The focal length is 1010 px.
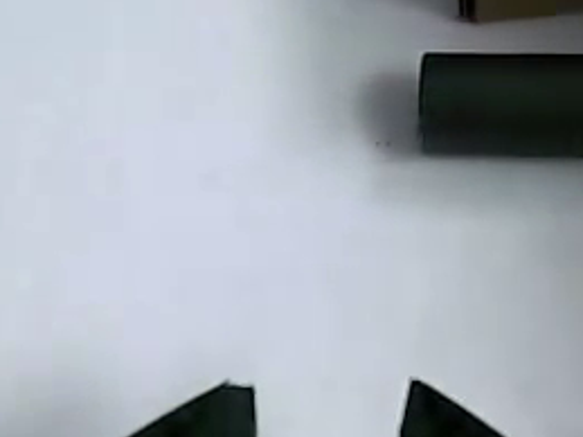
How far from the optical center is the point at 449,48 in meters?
0.197

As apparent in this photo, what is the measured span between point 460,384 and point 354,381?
18 millimetres

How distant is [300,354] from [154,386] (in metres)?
0.026

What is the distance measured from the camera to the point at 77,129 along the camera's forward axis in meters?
0.198

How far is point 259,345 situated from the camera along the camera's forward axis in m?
0.174

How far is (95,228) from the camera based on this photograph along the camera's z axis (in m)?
0.188

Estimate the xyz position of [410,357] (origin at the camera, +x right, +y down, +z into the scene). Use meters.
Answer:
(0.020, 0.023, 0.170)

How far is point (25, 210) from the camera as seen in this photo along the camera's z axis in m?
0.192

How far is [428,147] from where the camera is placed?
0.183 meters

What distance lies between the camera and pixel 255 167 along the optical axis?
0.190 m

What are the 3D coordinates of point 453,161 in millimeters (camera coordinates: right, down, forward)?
(30, -10, 186)

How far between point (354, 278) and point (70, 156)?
0.199 ft

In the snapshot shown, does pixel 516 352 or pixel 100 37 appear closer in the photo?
pixel 516 352

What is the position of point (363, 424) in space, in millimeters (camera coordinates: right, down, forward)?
(12, 34, 166)

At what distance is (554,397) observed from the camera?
6.47 inches

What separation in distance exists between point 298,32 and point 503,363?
7.8 centimetres

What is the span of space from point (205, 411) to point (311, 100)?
8.4 cm

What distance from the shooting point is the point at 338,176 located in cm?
18.7

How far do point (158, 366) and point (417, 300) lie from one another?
0.046 m
